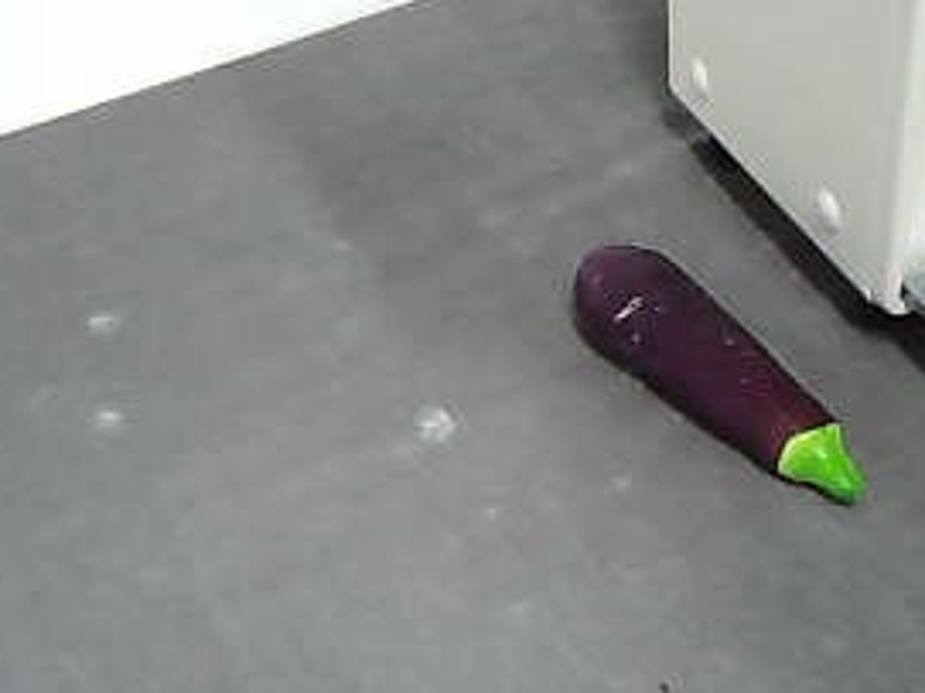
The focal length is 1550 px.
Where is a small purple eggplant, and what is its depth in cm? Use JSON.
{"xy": [646, 315], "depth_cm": 64.3}
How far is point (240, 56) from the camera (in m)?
0.894
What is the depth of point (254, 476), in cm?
65.4
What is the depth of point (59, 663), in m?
0.596
